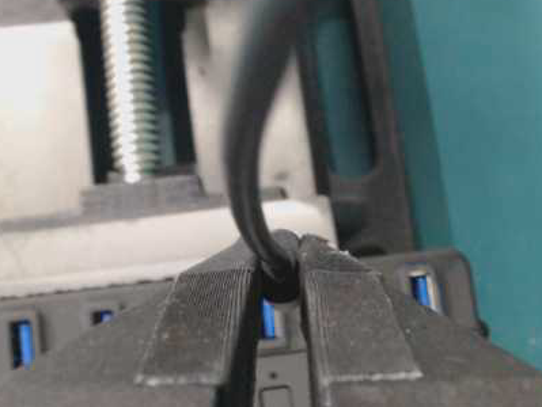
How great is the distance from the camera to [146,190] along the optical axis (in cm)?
24.3

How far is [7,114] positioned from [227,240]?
85 millimetres

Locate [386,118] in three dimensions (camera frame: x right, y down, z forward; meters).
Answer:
(0.039, -0.029, 0.288)

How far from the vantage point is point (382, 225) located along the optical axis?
280 millimetres

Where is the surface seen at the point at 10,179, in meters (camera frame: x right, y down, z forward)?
(-0.079, -0.007, 0.261)

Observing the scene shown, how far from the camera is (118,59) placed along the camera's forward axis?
256 millimetres

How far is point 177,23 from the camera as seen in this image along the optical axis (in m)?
0.287

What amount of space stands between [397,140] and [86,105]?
4.03 inches

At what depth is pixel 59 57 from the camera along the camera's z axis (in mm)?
270

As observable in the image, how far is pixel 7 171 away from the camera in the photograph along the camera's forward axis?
0.261m

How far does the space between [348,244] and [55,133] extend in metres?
0.099

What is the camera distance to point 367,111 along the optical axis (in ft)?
0.967

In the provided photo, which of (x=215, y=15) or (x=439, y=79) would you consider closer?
(x=215, y=15)

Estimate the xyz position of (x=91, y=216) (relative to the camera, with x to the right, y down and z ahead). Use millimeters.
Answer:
(-50, 3, 238)

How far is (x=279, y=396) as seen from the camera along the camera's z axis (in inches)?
8.81

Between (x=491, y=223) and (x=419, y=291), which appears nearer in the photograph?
(x=419, y=291)

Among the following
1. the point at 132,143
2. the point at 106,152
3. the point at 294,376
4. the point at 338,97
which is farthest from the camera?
the point at 338,97

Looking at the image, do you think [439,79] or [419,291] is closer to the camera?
[419,291]

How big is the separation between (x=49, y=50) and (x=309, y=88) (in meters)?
0.083

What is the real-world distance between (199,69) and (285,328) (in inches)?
3.59

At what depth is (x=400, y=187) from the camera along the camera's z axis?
0.283 m

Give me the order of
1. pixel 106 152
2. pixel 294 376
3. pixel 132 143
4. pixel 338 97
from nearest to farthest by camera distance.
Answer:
pixel 294 376 → pixel 132 143 → pixel 106 152 → pixel 338 97
